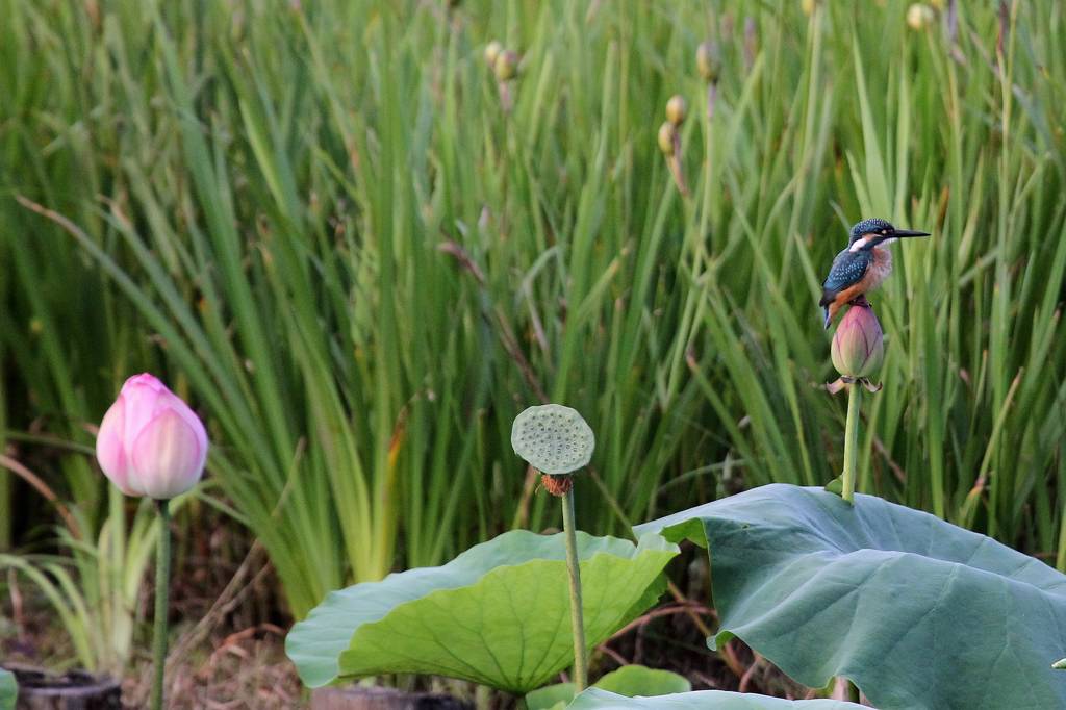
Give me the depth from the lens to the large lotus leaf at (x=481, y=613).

211.7 centimetres

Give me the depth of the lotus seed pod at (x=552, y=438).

177.0 centimetres

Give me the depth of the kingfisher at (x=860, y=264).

200.1 centimetres

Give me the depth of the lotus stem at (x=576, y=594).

184.0 centimetres

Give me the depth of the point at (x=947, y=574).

187.0 centimetres

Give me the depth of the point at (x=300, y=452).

299.7 centimetres

